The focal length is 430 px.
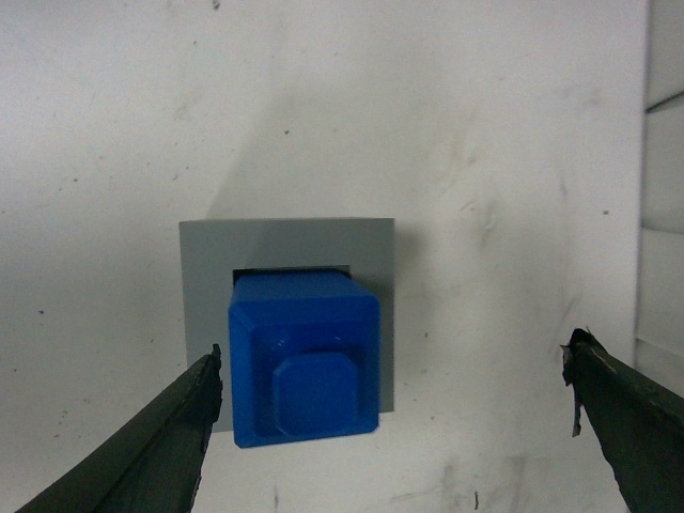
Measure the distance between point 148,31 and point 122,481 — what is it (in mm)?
235

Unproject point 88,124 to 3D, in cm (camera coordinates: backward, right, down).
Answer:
(-22.4, -13.5, -7.3)

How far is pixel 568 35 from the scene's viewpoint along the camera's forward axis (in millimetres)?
279

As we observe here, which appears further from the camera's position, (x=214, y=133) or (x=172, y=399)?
(x=214, y=133)

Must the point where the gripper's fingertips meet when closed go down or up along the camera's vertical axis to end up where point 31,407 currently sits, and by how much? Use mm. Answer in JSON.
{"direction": "down", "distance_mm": 58}

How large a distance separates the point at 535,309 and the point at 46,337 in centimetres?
30.5

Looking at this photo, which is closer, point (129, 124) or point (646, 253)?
point (129, 124)

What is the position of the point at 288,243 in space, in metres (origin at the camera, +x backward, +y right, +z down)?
(-0.175, -0.022, -0.008)

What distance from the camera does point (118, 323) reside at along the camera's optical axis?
0.24 meters

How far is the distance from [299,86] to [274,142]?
0.04 metres

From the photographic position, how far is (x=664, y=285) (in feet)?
0.94

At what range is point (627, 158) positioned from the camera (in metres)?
0.30

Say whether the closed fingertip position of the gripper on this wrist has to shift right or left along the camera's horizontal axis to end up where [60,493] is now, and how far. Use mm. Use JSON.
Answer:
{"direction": "left", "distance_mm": 49}

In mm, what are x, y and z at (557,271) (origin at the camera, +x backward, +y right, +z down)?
(-298, 151, 7)

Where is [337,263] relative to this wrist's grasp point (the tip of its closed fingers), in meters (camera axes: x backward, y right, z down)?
(-0.080, -0.010, -0.022)

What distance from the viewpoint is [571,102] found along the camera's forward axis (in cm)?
28.5

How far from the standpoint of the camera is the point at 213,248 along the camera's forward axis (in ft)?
0.56

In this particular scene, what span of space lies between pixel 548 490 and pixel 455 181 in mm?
244

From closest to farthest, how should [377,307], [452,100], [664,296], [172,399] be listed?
[172,399] → [377,307] → [452,100] → [664,296]

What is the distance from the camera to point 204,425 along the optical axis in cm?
9.1

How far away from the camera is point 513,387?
0.30 metres

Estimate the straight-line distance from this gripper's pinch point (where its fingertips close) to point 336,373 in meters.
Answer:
0.02

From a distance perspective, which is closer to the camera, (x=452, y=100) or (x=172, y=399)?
(x=172, y=399)

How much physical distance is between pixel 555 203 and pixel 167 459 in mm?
288

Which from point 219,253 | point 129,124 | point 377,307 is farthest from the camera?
point 129,124

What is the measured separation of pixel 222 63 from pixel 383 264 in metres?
0.15

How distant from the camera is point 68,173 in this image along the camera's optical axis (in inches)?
8.84
